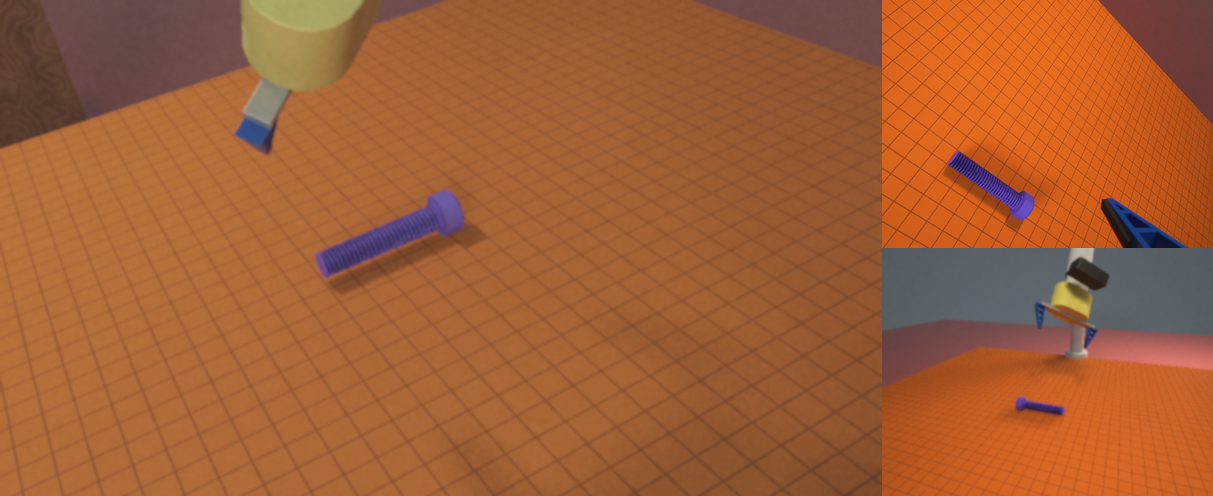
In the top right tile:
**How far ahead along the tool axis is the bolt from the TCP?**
Approx. 5.1 in.

